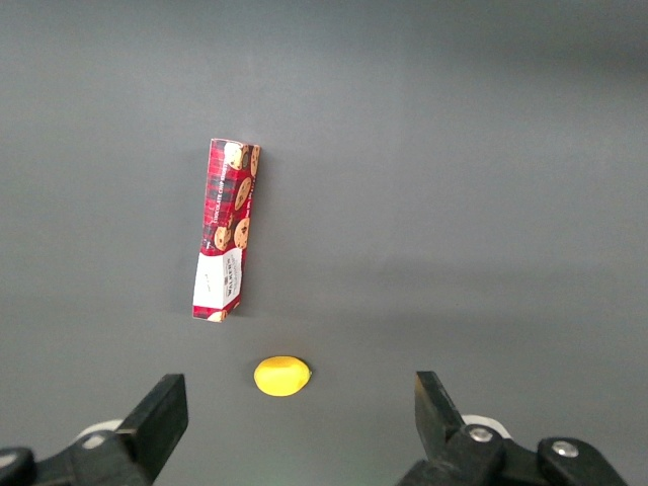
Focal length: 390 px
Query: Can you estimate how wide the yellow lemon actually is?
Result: 0.057 m
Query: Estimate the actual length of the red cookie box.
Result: 0.226 m
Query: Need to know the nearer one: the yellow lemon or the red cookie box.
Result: the red cookie box
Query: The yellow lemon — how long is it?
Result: 0.082 m
